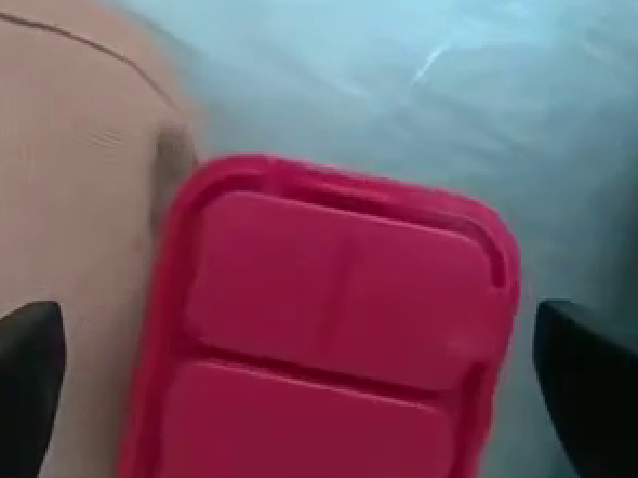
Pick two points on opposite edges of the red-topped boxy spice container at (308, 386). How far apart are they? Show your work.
Actual size ≈ 5.0 cm
Edge pixels: (139, 365), (487, 434)
Size in pixels = √((487 - 139)² + (434 - 365)²) = 355 px
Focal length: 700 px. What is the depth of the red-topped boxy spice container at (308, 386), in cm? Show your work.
Depth = focal length · actual size / size in pixels = 700 · 5.0 / 355 = 9.9 cm
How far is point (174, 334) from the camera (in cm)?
10.1
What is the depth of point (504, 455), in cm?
17.5
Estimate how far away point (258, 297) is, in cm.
9.8
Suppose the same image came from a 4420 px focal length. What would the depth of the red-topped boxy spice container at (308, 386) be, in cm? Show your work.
Depth = focal length · actual size / size in pixels = 4420 · 5.0 / 355 = 62.3 cm
